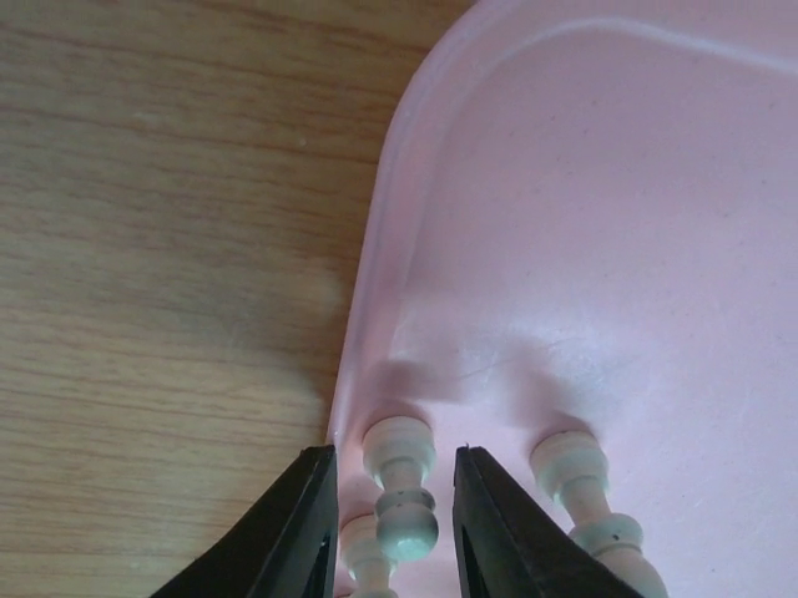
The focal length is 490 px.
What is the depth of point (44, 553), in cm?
12.8
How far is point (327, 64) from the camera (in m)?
0.076
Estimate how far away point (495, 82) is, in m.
0.077
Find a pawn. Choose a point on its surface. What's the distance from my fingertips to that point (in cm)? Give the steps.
Where the fingertips would meet: at (397, 477), depth ≈ 9.5 cm
Pawn: at (397, 445), depth ≈ 10.3 cm
Forward = object depth - fingertip depth = 10.3 - 9.5 = 0.8 cm
Right of the fingertips ≈ 0.0 cm
Down from the fingertips ≈ -0.4 cm
Distance = √(forward² + right² + down²) = √(0.8² + 0.0² + (-0.4)²) = 0.9 cm
